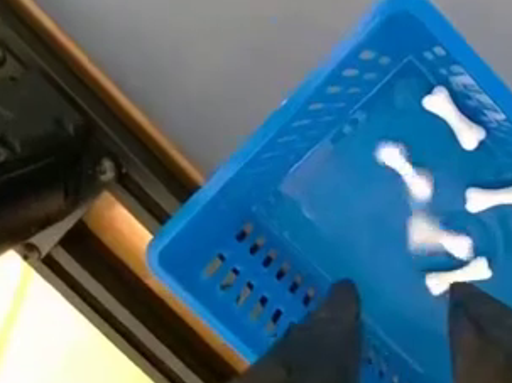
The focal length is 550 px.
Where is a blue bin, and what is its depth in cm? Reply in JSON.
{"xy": [291, 225], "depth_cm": 22.1}
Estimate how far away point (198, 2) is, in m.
0.197
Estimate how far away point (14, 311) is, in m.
0.247
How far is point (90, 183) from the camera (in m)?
0.204
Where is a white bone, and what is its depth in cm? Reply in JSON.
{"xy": [438, 102], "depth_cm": 19.5}
